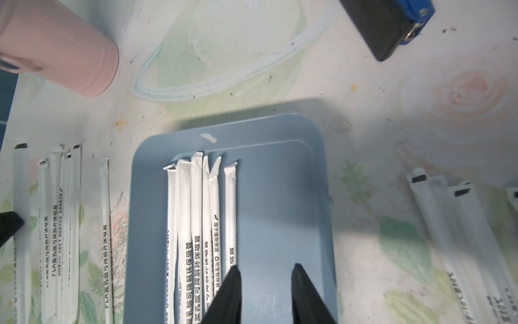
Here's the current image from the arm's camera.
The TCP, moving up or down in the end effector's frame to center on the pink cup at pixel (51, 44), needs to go 11.2cm up.
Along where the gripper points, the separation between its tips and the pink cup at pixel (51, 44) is 18.0cm.
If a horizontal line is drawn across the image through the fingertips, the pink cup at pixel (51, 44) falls above it.
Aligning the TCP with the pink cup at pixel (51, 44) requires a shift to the left.
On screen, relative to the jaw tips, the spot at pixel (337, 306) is lower.
